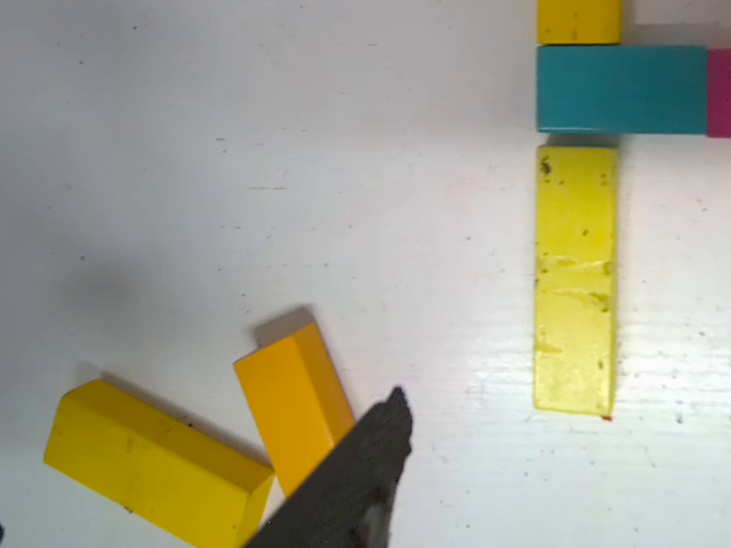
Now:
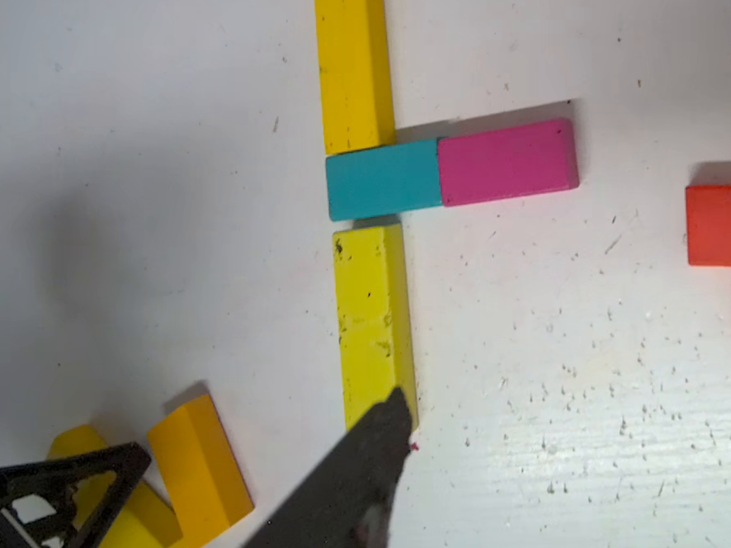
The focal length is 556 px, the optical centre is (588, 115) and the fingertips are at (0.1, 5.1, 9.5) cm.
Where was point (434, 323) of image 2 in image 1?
[650, 275]
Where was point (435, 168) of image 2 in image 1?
[699, 86]
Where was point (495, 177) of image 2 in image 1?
out of view
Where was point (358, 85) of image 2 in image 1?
out of view
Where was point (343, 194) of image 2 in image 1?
[560, 98]
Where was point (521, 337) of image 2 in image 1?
out of view
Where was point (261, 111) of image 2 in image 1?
out of view
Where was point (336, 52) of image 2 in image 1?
out of view
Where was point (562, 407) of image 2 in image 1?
out of view
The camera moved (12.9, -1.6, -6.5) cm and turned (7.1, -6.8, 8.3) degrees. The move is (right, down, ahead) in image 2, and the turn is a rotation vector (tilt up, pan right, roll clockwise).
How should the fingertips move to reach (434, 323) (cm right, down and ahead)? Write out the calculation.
Match in image 1: (650, 275)
Lens distortion: small
Without the rotation = (650, 275) rotated by (-7.1, 6.8, -8.3) degrees = (752, 341)
Disparity in x = 752 - 434 = 318 px
Pixels from centre = 752 - 588 = 164 px
Depth = (focal length × move right - pixels from centre × move ahead) / disparity = (556 × 12.9 - 164 × (-6.5)) / 318 = (7172.4 - (-1066)) / 318 = 8238.4 / 318 = 25.9 cm
Right of the camera ≈ -7.2 cm
Down from the camera ≈ 9.1 cm
Offset = (right, down, depth) - fingertips = (-7.2, 9.1, 25.9) - (0.1, 5.1, 9.5) = (-7.3, 4.0, 16.4) cm
Would the fingertips close on that exact spot? no
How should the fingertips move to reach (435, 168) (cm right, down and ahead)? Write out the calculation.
Match in image 1: (699, 86)
Lens distortion: small
Without the rotation = (699, 86) rotated by (-7.1, 6.8, -8.3) degrees = (769, 134)
Disparity in x = 769 - 435 = 334 px
Pixels from centre = 769 - 588 = 181 px
Depth = (focal length × move right - pixels from centre × move ahead) / disparity = (556 × 12.9 - 181 × (-6.5)) / 334 = (7172.4 - (-1176.5)) / 334 = 8348.9 / 334 = 25.0 cm
Right of the camera ≈ -6.9 cm
Down from the camera ≈ 2.2 cm
Offset = (right, down, depth) - fingertips = (-6.9, 2.2, 25.0) - (0.1, 5.1, 9.5) = (-7.0, -2.9, 15.5) cm
Would the fingertips close on that exact spot? no
